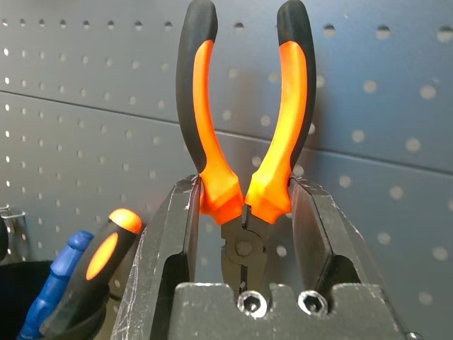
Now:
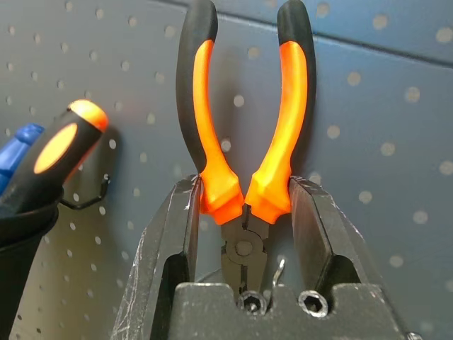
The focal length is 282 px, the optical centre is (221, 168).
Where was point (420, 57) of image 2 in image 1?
[396, 164]
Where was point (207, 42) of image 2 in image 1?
moved
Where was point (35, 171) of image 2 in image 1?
[87, 278]
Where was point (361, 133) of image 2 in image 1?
[358, 227]
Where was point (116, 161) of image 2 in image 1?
hidden
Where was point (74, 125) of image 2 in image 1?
[115, 234]
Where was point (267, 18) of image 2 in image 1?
[265, 136]
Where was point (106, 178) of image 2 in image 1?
hidden
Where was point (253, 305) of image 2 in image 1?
on the gripper
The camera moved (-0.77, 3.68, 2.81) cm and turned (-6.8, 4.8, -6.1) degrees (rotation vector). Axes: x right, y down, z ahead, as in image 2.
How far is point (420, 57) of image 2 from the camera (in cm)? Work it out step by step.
In image 1: (396, 164)
Lens distortion: small
With the camera's turn undone = (396, 164) rotated by (6.8, -4.8, 6.1) degrees = (367, 148)
Shift in y = 148 - 57 = 91 px
Pixels from centre = 148 - 168 = -20 px
Depth = (focal length * move down - pixels from centre * move ahead) / shift = (282 * 3.68 - (-20) * 2.81) / 91 = (1037.76 - (-56.2)) / 91 = 1093.96 / 91 = 12.0 cm
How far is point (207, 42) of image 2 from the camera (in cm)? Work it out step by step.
In image 1: it moved, so can't triangulate
Depth by eye: about 10.3 cm
